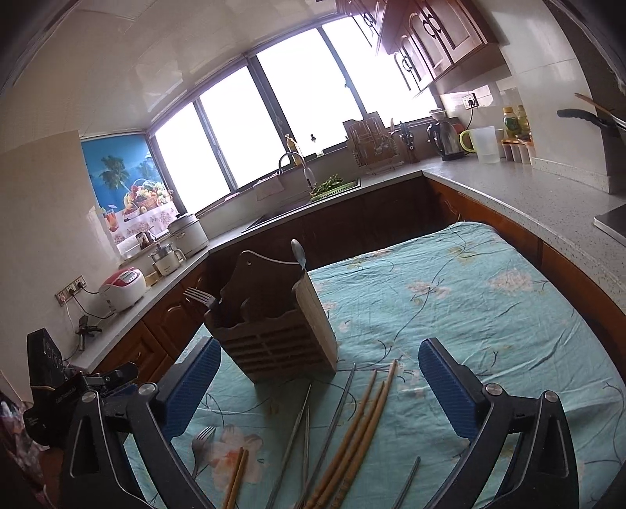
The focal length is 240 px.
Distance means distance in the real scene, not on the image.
The spot at pixel [219, 373] lies at a distance from the spot at pixel [124, 319] of about 96 centimeters.
Of the spot at pixel [518, 250] and the spot at pixel [402, 396], the camera is farther from the spot at pixel [518, 250].
In this image, the depth of the spot at pixel [124, 319] is roughly 92 centimeters.
When the spot at pixel [227, 432] and the spot at pixel [246, 393] are compared by distance to the camera, the closer is the spot at pixel [227, 432].
